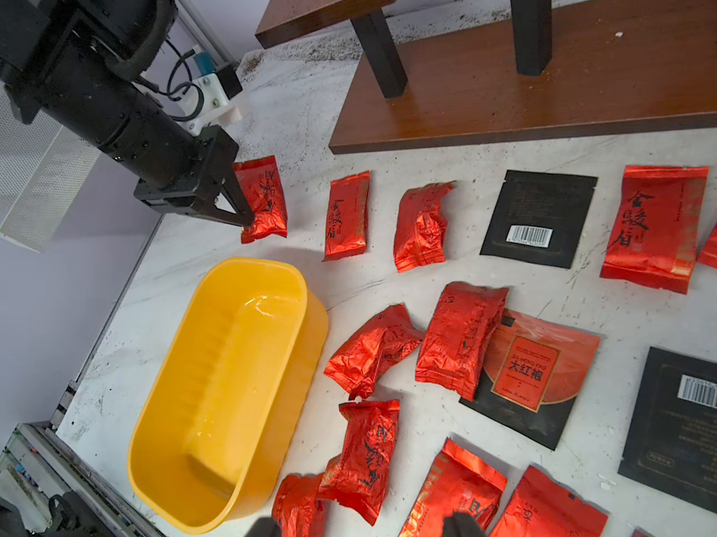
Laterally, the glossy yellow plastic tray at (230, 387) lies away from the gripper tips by 6 inches left.
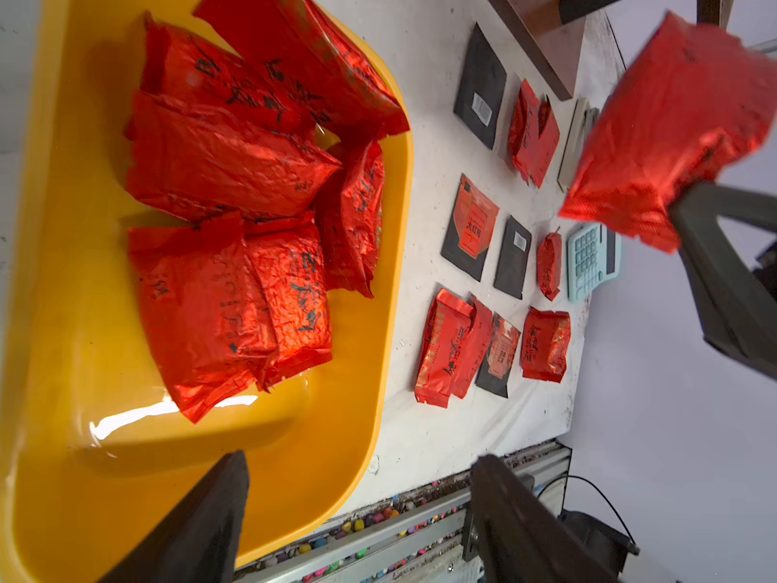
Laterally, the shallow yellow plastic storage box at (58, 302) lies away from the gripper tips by 5 inches left.
